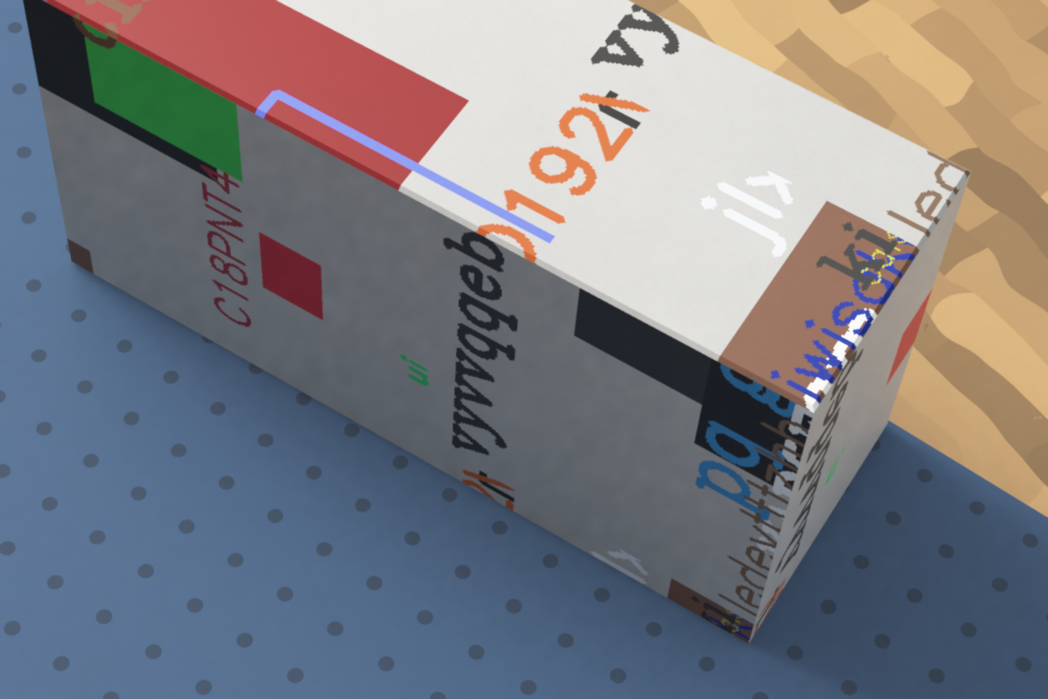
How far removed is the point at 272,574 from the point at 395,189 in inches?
3.94

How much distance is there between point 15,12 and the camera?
1.924 feet

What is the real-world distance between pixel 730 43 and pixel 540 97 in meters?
0.140

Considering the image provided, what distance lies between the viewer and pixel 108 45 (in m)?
0.469

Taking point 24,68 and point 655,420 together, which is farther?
point 24,68

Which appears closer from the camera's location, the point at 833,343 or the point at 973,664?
the point at 833,343

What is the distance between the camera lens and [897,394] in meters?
0.542

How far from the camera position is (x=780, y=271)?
0.444 m

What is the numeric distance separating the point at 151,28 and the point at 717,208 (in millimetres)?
111

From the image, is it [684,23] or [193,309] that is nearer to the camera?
[193,309]

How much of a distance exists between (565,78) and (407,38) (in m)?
0.031

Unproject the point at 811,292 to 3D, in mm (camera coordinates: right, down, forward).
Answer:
(51, -10, 442)

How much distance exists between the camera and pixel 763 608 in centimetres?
50.0

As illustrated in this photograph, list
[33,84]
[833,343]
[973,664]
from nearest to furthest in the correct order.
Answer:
[833,343]
[973,664]
[33,84]

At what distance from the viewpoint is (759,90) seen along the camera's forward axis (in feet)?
1.529

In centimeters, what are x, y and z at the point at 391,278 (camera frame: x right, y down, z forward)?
(-2.5, -1.3, 47.6)

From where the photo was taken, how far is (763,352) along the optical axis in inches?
17.13

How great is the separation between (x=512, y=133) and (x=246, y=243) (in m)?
0.069

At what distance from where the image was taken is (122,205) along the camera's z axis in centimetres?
51.5

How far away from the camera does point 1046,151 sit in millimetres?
579

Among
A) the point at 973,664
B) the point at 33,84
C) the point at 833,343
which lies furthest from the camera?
the point at 33,84

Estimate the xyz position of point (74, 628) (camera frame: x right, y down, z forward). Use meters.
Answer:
(-0.090, 0.056, 0.502)

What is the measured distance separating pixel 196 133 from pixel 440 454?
8.9cm
